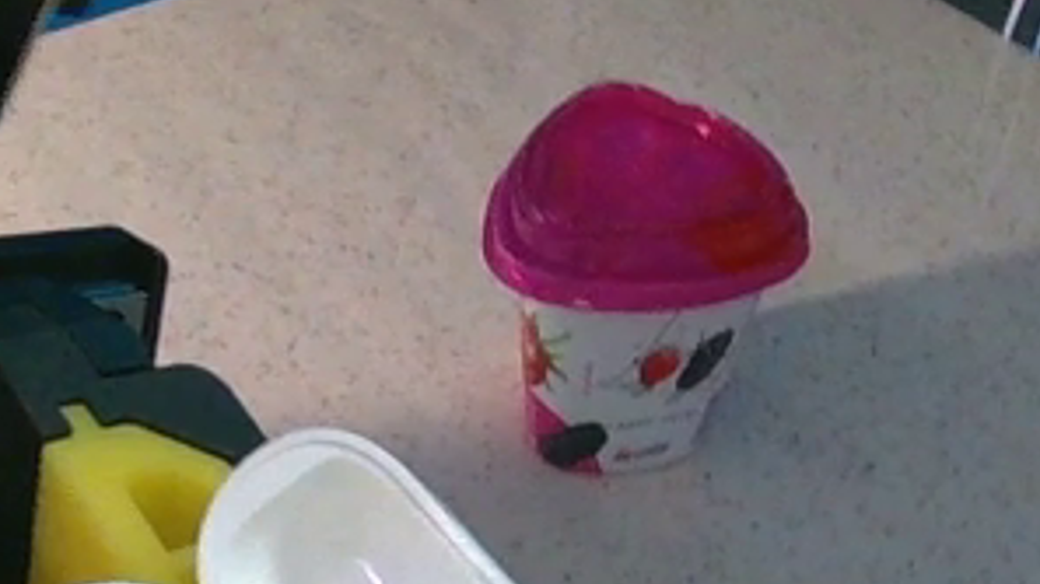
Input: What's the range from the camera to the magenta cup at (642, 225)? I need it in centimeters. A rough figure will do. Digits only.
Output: 42
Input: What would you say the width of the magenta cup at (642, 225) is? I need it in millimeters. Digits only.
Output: 89
